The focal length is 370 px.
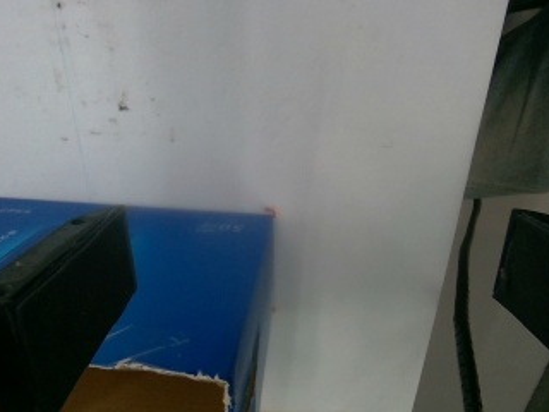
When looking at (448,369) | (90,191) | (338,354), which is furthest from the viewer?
(448,369)

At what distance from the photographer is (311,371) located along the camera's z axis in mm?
360

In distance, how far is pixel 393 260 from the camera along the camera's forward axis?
0.304 m

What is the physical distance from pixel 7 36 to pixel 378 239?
313 millimetres

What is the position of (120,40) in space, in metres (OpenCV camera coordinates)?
(-0.107, -0.116, 0.259)

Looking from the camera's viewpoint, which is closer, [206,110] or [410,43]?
[410,43]

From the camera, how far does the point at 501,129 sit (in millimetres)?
442

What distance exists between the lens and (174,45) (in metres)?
0.257

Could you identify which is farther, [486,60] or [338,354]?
[338,354]

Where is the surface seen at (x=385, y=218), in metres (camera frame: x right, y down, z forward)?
(0.086, 0.010, 0.291)

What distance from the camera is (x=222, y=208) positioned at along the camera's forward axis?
0.301 m

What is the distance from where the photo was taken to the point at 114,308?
86 mm

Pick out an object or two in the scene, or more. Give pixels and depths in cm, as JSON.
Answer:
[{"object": "box", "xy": [186, 284], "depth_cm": 21.0}]

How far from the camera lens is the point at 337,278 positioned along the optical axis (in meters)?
0.316

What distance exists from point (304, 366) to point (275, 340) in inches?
1.61

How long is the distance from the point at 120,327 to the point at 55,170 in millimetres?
187

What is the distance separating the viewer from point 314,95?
260mm

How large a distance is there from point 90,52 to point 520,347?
1.316 m
